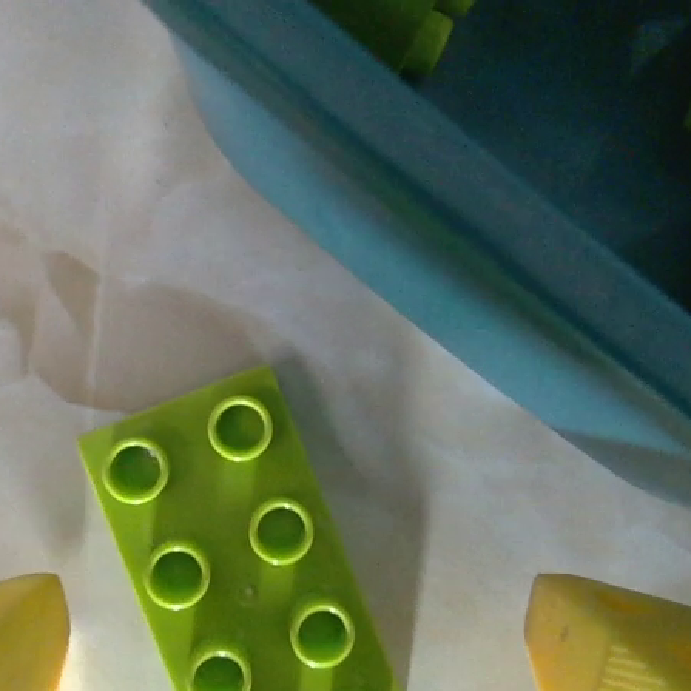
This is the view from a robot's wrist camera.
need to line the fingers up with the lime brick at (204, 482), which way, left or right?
Left
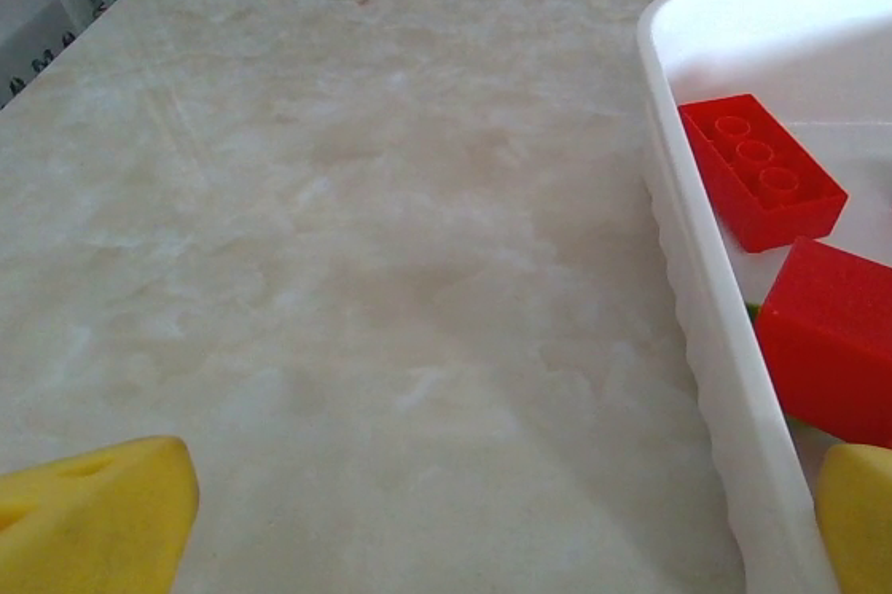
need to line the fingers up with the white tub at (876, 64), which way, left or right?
Right
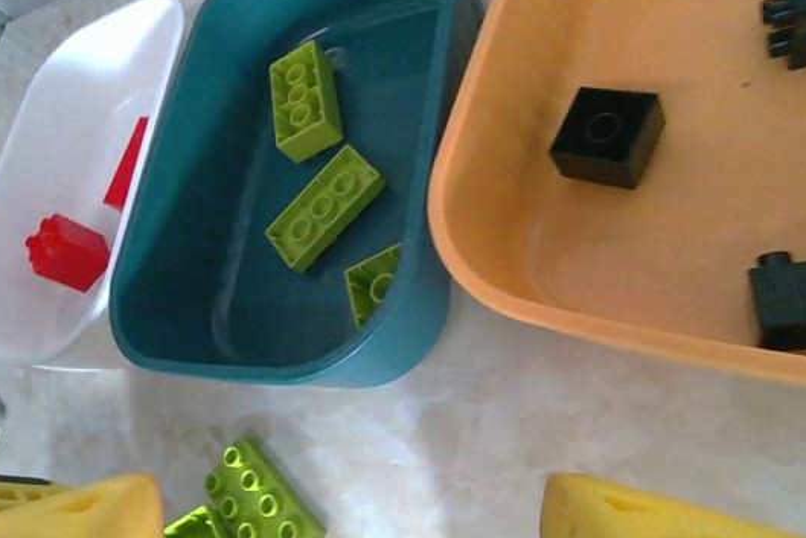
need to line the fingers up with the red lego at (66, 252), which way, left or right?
Left
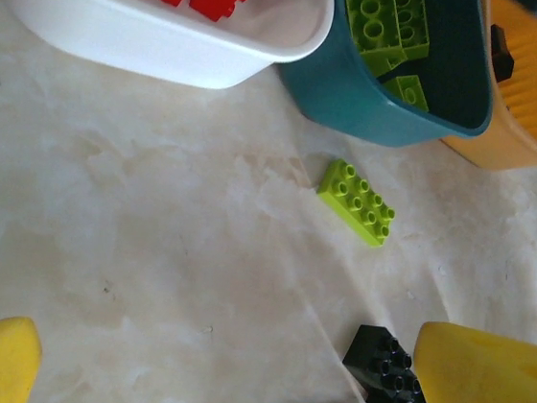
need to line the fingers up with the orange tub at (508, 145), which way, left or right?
Right
